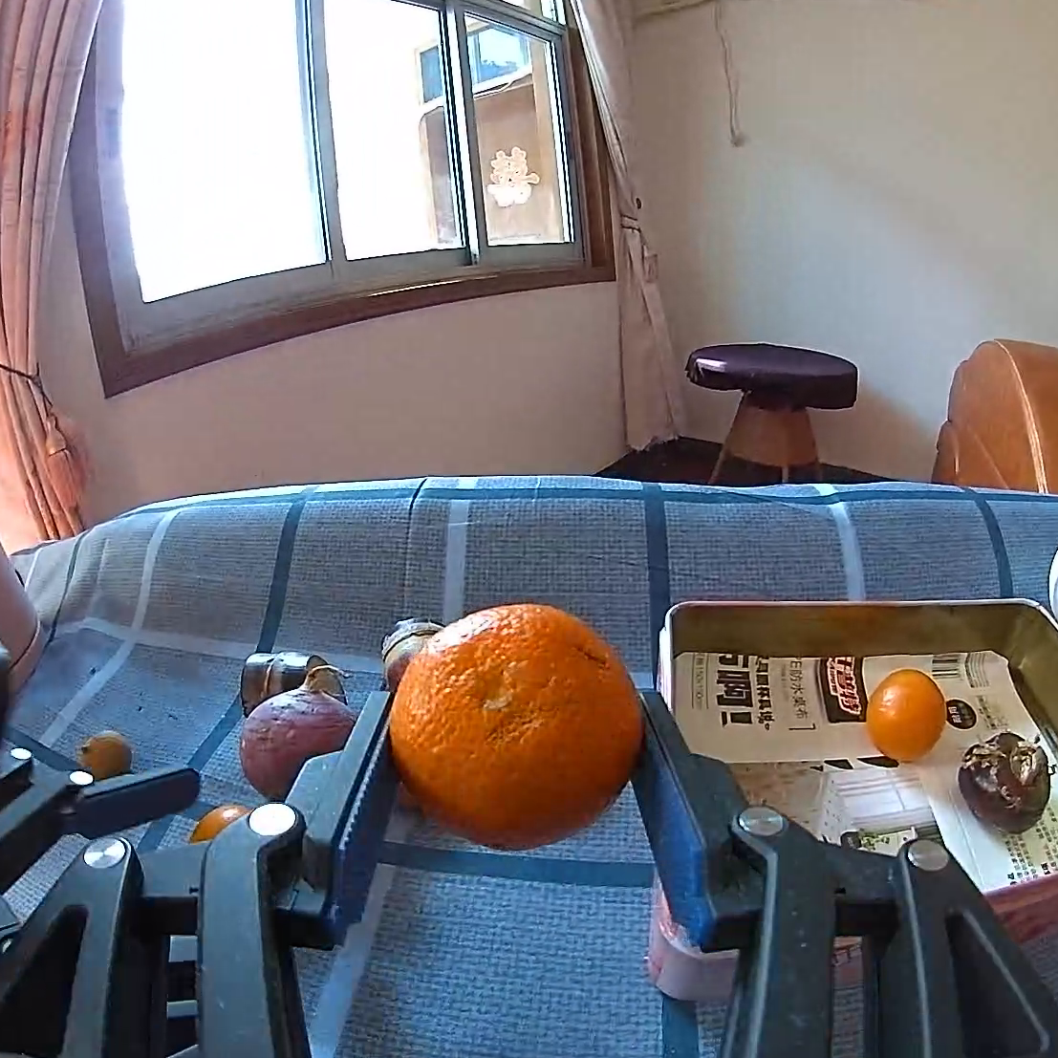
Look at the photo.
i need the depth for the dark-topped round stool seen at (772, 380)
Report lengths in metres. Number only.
1.652
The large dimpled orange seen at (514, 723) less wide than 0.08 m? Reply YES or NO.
YES
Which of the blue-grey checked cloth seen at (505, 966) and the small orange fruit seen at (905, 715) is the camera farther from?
small orange fruit
